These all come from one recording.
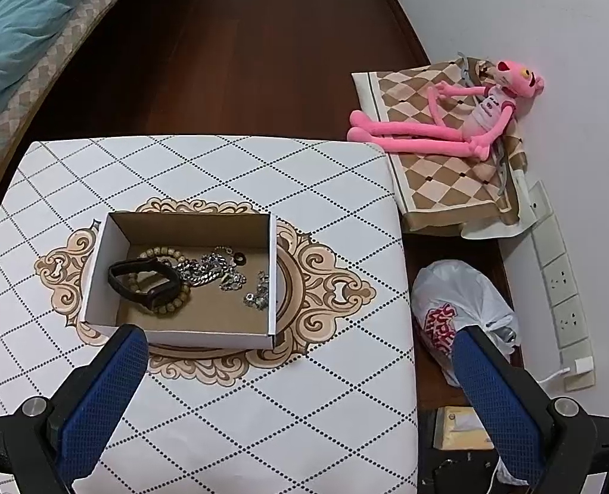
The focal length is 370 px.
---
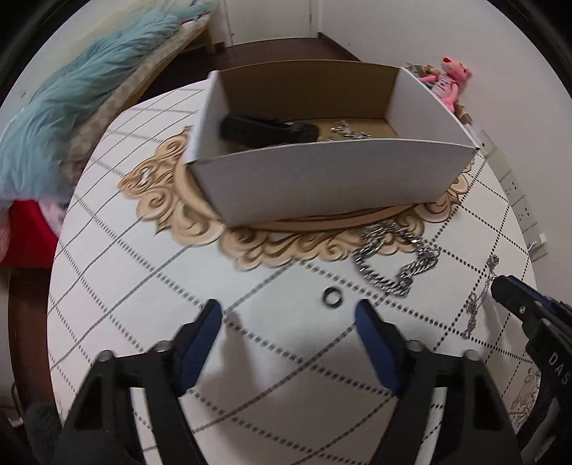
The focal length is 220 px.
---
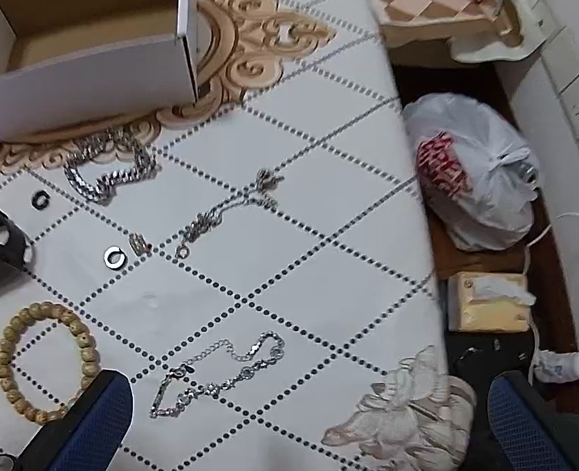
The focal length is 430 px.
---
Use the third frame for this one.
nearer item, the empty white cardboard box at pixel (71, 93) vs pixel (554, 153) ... the empty white cardboard box at pixel (71, 93)
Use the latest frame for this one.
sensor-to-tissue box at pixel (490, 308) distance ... 610 millimeters
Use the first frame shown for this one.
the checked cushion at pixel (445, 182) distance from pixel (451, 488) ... 682 millimeters
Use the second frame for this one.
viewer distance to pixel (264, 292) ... 136 millimeters
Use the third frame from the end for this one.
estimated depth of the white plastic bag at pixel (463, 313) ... 674 millimeters
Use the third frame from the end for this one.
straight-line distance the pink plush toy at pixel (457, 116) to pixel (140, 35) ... 1361 millimeters
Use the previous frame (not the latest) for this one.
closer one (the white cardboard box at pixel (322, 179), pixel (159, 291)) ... the white cardboard box at pixel (322, 179)
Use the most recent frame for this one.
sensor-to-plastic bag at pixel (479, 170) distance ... 582 millimeters
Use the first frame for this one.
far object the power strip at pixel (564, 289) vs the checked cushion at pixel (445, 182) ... the checked cushion
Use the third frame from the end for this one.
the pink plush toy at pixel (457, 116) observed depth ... 840 millimeters
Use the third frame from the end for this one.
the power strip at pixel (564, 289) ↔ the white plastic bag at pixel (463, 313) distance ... 219 millimeters
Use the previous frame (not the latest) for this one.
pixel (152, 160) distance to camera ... 192 millimeters
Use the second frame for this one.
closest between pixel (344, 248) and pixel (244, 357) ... pixel (244, 357)
